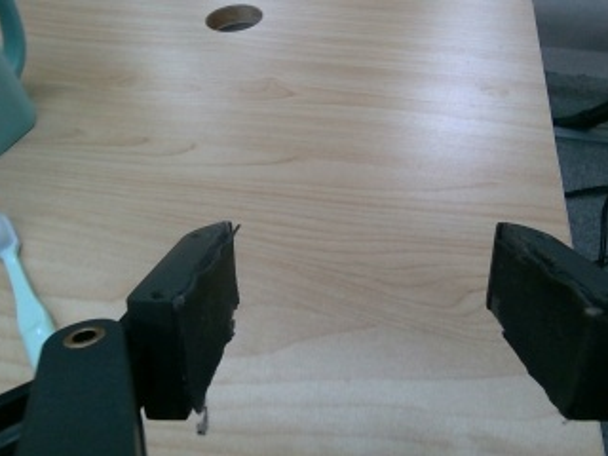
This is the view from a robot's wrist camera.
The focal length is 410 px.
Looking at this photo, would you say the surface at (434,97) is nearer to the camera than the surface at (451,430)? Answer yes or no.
No.
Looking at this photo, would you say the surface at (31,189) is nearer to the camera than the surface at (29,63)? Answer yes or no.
Yes.
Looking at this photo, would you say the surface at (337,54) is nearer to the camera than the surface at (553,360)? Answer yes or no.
No.
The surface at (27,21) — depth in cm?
Estimated at 38.5 cm.
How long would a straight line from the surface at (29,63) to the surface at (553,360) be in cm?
About 40.5 cm.
